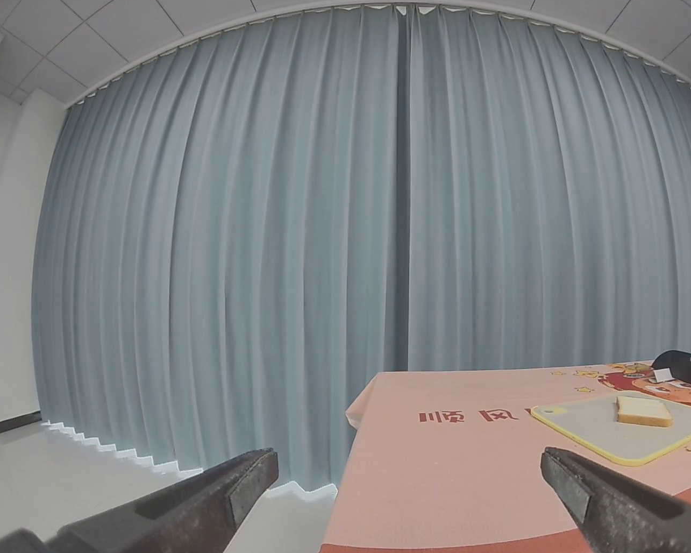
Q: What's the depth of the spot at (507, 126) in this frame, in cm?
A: Maybe 121 centimetres.
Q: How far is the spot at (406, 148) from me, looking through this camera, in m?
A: About 1.25 metres.
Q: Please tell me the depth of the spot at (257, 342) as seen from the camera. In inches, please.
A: Looks like 49 inches.
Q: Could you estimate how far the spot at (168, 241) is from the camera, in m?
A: Around 1.40 metres.
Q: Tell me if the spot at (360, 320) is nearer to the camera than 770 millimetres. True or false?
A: False.
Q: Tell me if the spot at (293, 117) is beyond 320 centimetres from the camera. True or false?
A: False.
